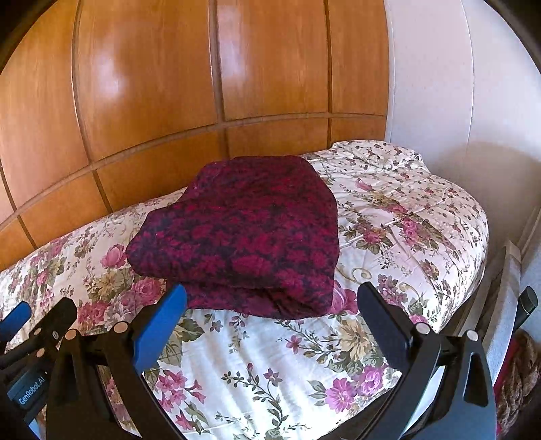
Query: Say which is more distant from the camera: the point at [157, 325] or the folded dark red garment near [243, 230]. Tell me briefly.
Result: The folded dark red garment near [243, 230].
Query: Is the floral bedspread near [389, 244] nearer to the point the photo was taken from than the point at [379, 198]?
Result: Yes
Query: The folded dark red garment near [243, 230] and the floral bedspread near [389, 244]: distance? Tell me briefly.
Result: 25.3cm
